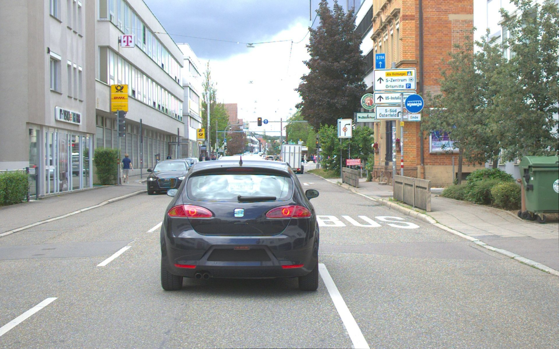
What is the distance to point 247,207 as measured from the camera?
10121mm

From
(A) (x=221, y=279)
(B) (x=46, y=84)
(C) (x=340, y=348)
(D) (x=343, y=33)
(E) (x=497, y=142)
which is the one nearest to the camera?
(C) (x=340, y=348)

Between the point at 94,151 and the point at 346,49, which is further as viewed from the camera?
the point at 346,49

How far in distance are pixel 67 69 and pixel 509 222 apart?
21.9 meters

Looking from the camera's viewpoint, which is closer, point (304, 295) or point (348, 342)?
point (348, 342)

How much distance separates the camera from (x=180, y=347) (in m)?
7.72

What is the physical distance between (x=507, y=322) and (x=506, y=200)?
15.9m

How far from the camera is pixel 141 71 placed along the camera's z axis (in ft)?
234

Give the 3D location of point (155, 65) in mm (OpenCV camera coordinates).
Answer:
(-9631, -8288, 78868)

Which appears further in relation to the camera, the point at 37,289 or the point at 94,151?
the point at 94,151

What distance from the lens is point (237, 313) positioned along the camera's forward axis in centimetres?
941

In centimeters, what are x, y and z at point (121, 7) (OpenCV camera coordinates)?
(-982, -1024, 6271)

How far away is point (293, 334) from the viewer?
844 centimetres

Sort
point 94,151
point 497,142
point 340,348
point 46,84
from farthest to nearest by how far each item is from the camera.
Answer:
point 94,151 → point 46,84 → point 497,142 → point 340,348

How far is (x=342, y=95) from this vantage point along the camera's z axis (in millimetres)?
70153

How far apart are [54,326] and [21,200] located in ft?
70.2

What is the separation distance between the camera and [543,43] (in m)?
23.1

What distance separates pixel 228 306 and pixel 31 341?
2.35m

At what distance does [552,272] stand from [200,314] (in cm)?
595

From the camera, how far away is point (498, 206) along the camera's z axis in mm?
25478

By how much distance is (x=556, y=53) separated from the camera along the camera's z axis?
74.9 ft

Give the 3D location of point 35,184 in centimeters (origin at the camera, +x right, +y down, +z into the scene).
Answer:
(-754, 41, 3112)

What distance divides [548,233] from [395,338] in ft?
38.2
